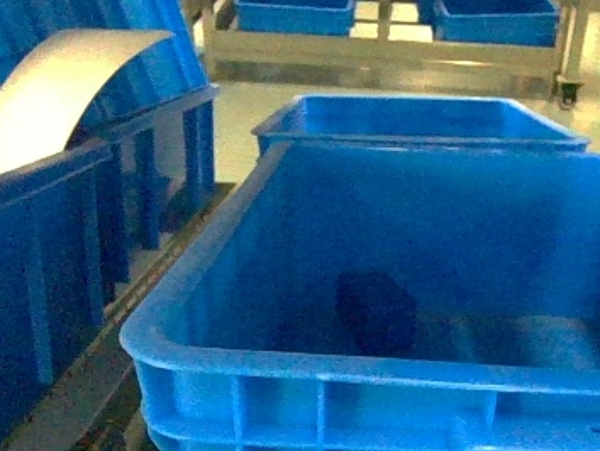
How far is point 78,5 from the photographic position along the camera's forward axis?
0.67m

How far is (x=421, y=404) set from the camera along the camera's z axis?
20.8 cm

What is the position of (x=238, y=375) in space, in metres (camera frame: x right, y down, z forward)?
(-0.018, 0.045, 0.204)

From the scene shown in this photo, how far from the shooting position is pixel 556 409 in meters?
0.20

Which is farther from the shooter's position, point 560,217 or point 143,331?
point 560,217

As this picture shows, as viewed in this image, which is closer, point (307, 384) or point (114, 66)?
point (307, 384)

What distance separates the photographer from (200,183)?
3.182 ft

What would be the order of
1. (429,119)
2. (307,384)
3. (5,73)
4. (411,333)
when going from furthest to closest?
(429,119), (5,73), (411,333), (307,384)

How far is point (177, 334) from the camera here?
0.24 m

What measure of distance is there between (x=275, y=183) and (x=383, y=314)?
136 millimetres

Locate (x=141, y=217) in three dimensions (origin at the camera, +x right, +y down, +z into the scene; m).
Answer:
(-0.168, -0.006, 0.758)

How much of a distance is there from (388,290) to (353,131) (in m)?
0.50

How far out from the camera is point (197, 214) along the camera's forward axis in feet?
3.12

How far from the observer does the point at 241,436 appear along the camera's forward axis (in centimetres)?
21.1

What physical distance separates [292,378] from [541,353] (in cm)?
41.2

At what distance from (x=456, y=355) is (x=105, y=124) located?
0.38 m

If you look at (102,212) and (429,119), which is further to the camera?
(429,119)

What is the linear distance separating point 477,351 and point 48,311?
0.34 metres

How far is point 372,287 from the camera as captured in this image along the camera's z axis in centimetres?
58.4

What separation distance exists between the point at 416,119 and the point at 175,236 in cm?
40.5

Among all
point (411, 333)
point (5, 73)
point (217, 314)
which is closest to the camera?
point (217, 314)

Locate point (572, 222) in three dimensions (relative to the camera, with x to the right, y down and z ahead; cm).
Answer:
(24.2, -0.3, 59.5)

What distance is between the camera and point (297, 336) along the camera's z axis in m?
0.58
